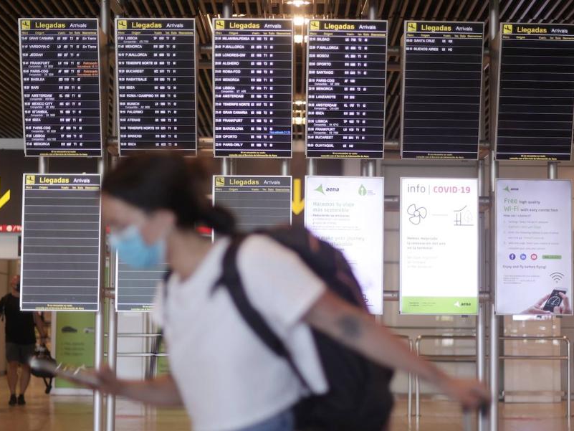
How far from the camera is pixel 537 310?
597 cm

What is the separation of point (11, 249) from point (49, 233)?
7387 millimetres

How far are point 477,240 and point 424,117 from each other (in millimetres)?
923

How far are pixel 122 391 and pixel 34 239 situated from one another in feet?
13.2

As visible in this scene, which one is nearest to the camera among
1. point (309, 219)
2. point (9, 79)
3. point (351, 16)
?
point (309, 219)

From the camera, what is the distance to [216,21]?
6.04 m

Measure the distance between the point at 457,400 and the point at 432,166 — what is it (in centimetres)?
1200

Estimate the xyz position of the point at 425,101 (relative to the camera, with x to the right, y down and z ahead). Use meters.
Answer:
(0.95, -0.79, 6.00)

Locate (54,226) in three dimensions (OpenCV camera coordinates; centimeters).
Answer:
(-164, 8, 604)

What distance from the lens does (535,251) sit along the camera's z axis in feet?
19.8

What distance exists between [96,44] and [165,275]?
4292 millimetres

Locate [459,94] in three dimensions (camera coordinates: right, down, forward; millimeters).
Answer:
(1193, -837, 6014)

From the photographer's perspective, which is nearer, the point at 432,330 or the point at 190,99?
the point at 190,99

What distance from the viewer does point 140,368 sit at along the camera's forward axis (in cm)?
1329

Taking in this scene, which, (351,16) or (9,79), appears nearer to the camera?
(351,16)

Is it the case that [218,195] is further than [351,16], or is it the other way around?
[351,16]

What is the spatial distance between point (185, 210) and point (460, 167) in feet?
39.3

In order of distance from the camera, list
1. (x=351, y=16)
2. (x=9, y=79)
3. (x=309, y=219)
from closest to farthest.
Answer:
(x=309, y=219)
(x=351, y=16)
(x=9, y=79)

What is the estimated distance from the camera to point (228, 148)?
608 centimetres

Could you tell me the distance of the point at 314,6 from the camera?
7.21 metres

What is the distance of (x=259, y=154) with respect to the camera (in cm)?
605

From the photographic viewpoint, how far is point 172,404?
2250mm

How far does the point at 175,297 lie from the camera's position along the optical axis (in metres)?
1.93
